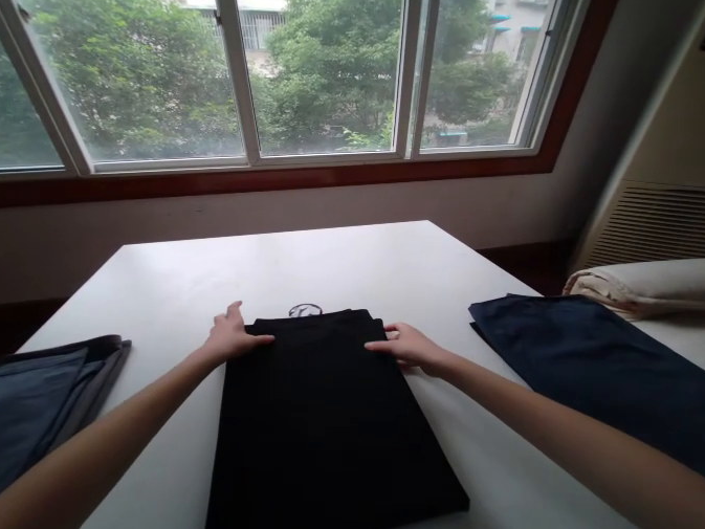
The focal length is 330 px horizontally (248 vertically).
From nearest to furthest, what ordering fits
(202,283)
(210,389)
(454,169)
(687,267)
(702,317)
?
1. (210,389)
2. (202,283)
3. (702,317)
4. (687,267)
5. (454,169)

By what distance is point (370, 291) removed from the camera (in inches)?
25.72

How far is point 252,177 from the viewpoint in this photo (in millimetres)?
1538

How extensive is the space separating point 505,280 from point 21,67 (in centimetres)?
171.3

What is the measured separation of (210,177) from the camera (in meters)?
1.444

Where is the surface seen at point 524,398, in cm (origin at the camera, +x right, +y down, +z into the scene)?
(15.0, 15.4, 31.5)

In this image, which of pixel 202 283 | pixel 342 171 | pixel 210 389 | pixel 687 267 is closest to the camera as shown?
pixel 210 389

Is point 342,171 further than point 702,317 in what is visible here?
Yes

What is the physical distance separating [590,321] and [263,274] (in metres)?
0.600

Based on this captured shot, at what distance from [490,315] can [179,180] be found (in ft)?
4.791

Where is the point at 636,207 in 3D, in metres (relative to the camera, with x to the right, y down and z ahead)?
(1.364, -0.374, 1.632)

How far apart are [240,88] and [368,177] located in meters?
0.871

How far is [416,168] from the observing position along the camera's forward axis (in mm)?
1785

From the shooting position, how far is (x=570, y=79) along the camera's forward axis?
59.42 inches

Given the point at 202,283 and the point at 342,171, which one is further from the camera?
the point at 342,171

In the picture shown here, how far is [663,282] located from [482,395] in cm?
124.2

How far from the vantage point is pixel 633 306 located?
1.161 m

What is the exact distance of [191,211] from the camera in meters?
1.551

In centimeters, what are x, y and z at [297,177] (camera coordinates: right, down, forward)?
(-29.6, -61.1, 166.0)

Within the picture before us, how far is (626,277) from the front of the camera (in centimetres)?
121.8

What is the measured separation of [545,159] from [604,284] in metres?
1.104

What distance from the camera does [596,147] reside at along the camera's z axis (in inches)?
71.14

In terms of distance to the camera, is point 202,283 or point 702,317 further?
point 702,317
